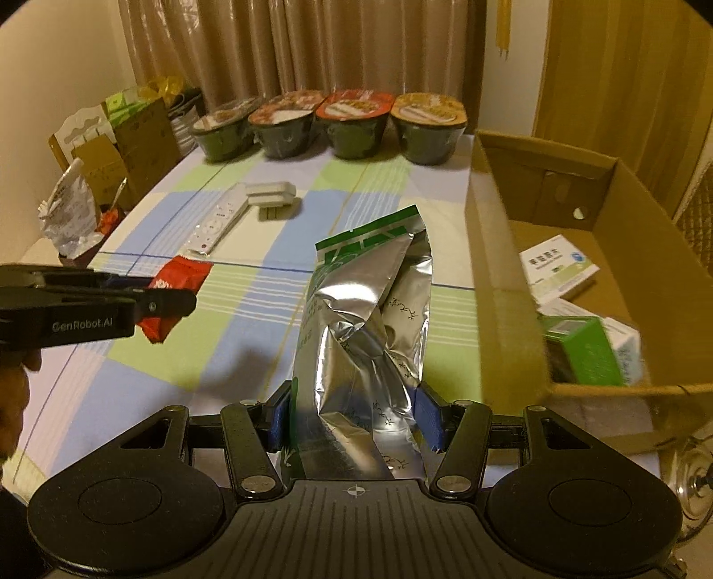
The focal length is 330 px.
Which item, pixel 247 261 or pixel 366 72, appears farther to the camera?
pixel 366 72

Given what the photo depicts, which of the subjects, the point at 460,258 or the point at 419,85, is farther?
the point at 419,85

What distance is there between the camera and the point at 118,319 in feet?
0.426

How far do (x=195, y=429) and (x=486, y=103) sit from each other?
4.551 ft

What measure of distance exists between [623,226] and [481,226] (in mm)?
219

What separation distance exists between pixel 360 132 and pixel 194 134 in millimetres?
324

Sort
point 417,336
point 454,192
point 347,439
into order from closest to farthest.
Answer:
point 347,439
point 417,336
point 454,192

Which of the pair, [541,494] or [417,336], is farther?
[417,336]

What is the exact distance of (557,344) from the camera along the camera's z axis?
17.0cm

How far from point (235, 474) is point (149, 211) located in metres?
0.606

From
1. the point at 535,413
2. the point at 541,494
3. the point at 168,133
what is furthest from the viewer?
the point at 168,133

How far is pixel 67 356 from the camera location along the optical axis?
0.314 meters

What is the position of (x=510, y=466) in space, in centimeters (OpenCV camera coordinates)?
(11.2, 11.3, 20.2)

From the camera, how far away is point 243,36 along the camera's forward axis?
1082mm

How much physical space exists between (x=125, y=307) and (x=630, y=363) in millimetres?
300

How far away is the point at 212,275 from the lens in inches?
15.29

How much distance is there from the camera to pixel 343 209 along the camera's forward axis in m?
0.454

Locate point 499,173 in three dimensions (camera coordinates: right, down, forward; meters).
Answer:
(0.183, -0.171, 0.369)

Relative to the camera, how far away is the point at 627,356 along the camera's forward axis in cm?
16.6

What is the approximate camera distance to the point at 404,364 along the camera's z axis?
125 millimetres

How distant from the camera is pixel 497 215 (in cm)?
24.0

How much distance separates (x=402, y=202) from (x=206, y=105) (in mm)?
1504

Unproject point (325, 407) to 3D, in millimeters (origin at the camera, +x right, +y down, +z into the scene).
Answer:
(-10, 34, 111)
